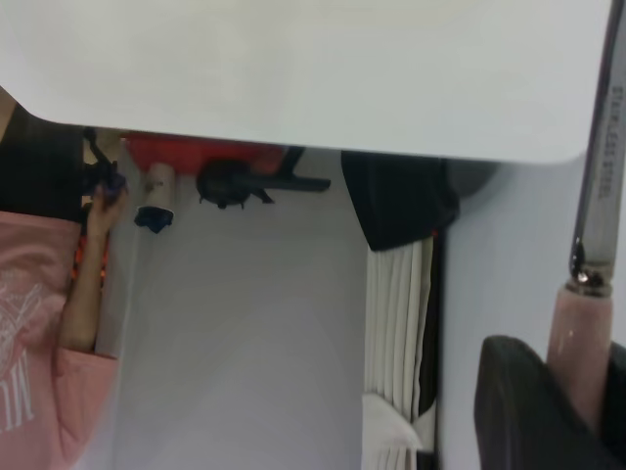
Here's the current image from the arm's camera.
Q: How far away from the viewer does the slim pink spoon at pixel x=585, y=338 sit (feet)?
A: 0.4 feet
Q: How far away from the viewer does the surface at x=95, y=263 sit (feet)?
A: 4.9 feet
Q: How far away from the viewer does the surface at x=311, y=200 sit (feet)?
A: 5.1 feet
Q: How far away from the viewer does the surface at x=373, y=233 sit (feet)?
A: 4.3 feet
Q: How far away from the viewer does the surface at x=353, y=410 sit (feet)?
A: 4.9 feet
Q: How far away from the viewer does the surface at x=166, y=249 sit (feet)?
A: 5.2 feet
